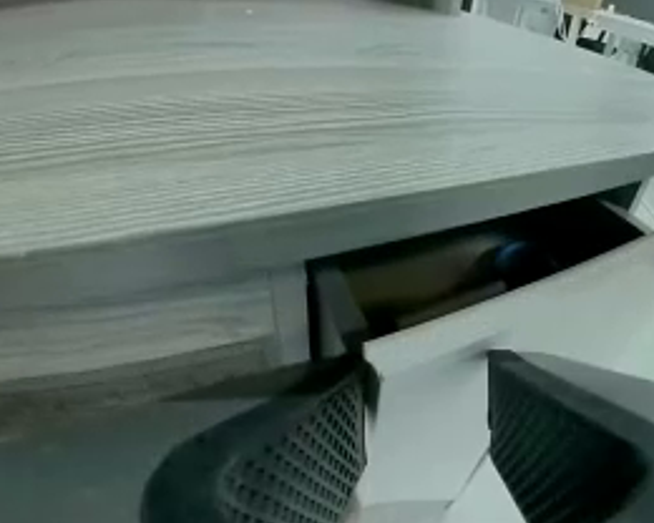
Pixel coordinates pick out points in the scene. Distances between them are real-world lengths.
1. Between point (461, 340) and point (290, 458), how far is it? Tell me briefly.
The Euclidean distance from point (290, 458) to point (461, 340) measures 2.1 inches.
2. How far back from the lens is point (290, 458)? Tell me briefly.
Point (290, 458) appears at a camera distance of 3.0 inches.
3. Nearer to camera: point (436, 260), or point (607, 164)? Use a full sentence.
For point (436, 260) versus point (607, 164), closer to the camera is point (607, 164).
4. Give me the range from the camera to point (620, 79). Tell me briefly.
The distance from the camera to point (620, 79) is 6.6 inches.
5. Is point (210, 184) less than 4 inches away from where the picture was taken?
yes
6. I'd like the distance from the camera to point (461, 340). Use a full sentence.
From the viewpoint of this photo, point (461, 340) is 3.9 inches away.
